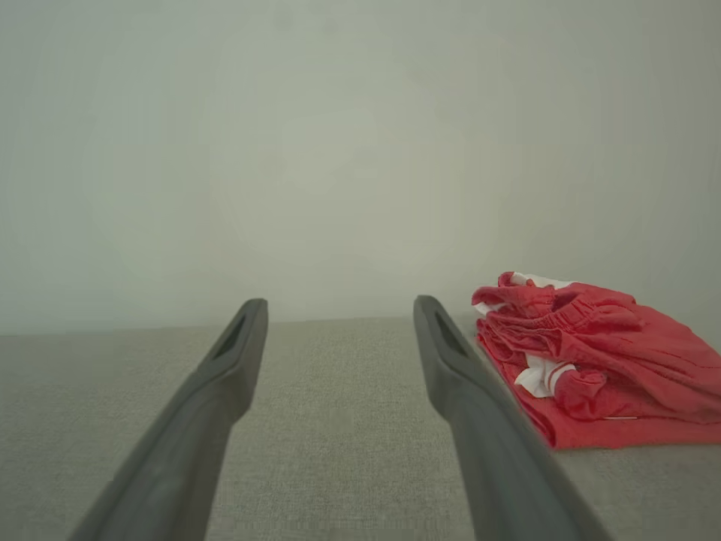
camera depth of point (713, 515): 20.3 cm
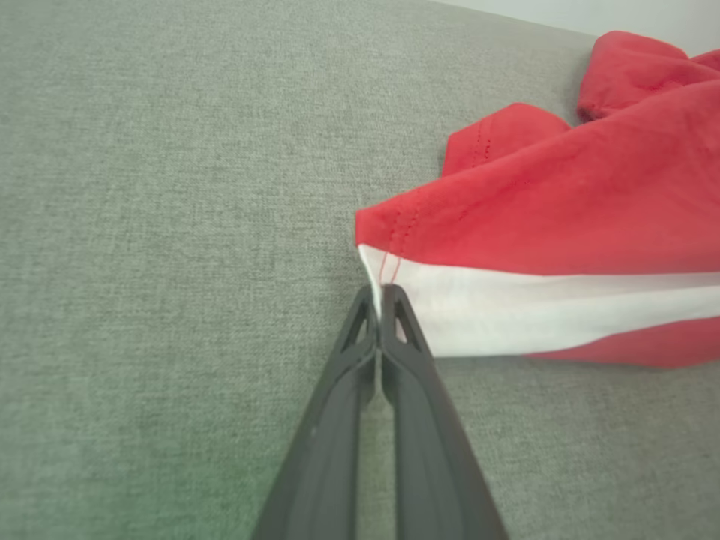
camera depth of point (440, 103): 20.0 cm
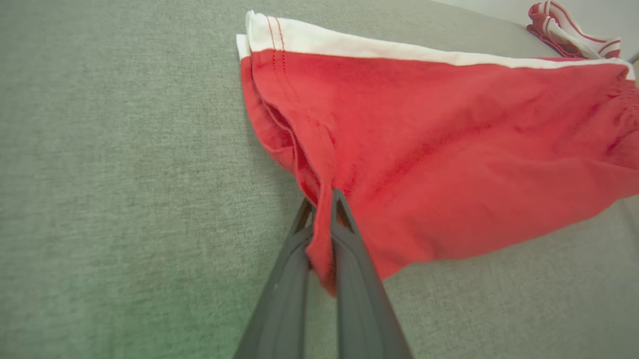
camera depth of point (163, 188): 10.6 cm
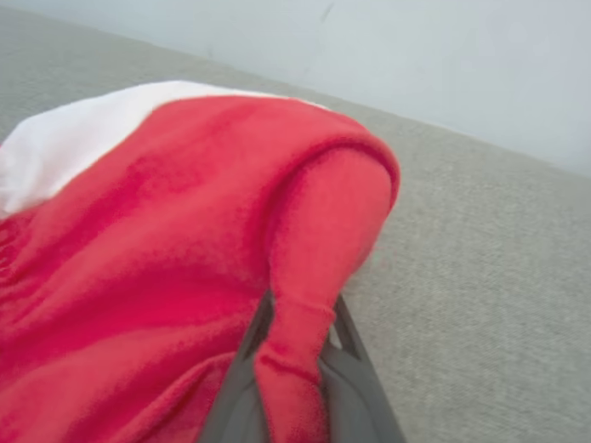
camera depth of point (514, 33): 38.6 cm
